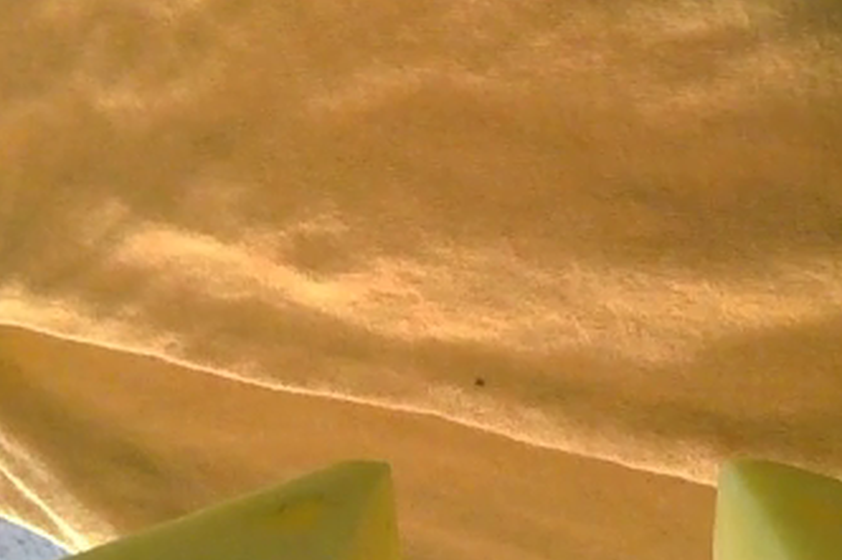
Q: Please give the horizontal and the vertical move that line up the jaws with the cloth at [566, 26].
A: Right: 0.2cm and up: 2.6cm.
